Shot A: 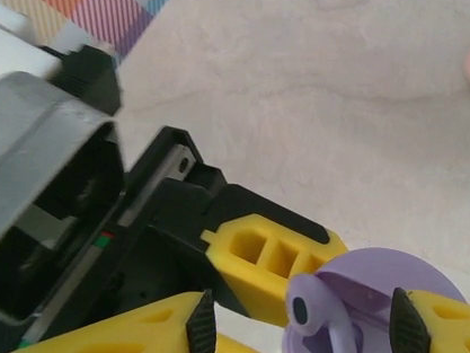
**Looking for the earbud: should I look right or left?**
right

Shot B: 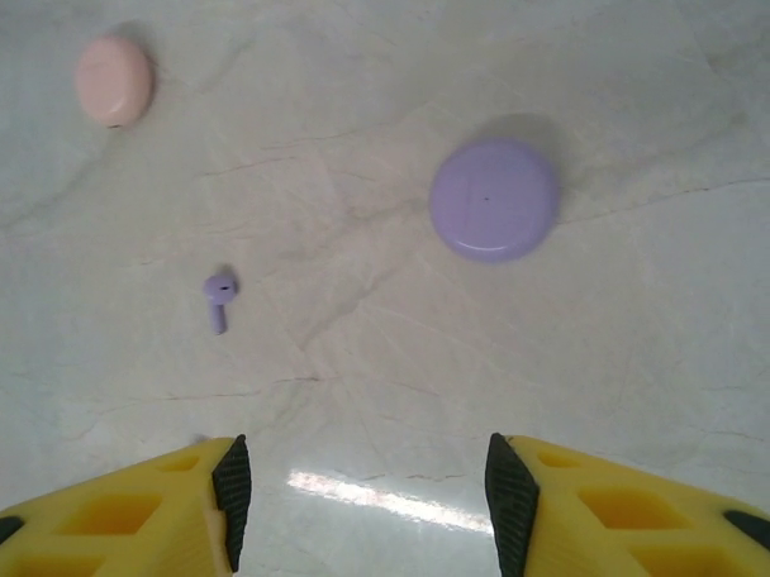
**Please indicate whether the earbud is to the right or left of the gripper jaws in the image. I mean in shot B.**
left

